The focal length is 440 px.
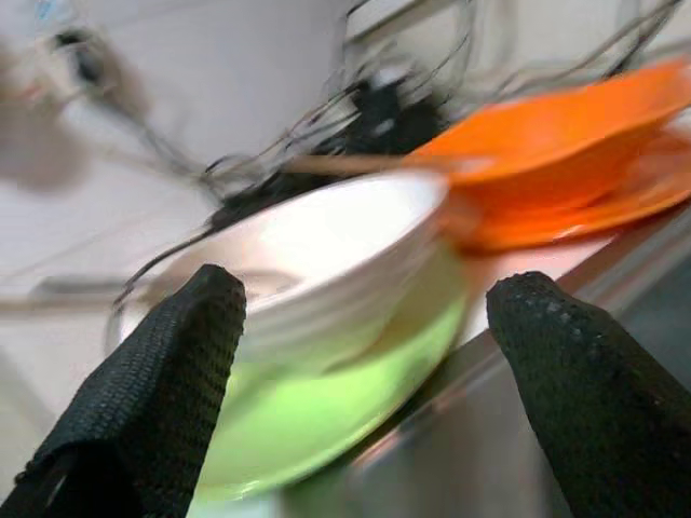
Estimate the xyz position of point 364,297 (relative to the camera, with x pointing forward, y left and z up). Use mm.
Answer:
(169, -7, -17)

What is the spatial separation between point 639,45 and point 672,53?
3.3cm

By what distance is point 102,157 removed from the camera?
0.67 m

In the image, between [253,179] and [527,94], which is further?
[253,179]

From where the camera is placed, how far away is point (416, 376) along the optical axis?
183 millimetres

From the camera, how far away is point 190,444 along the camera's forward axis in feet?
0.23

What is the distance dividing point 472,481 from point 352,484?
0.04m

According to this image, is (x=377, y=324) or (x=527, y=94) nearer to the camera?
(x=377, y=324)

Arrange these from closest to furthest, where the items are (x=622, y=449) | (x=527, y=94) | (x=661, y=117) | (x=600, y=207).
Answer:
1. (x=622, y=449)
2. (x=661, y=117)
3. (x=600, y=207)
4. (x=527, y=94)

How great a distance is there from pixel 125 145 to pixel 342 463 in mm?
671

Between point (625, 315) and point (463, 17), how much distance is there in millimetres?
527

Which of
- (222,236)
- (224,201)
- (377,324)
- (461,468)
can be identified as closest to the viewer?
(461,468)

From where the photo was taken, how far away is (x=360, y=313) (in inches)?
6.88

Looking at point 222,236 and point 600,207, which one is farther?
point 222,236

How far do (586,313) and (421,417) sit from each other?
113mm

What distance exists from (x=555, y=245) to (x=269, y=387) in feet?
0.61

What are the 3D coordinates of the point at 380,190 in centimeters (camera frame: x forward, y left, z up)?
(25.0, -2.0, 3.7)

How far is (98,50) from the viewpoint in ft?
2.07

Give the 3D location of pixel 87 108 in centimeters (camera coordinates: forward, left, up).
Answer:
(64.5, 38.5, 21.8)

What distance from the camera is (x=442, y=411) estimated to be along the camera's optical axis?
0.17m

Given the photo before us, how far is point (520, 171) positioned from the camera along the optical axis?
23.9 centimetres

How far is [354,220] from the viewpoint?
25.9 centimetres

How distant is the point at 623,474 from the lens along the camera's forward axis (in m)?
0.06
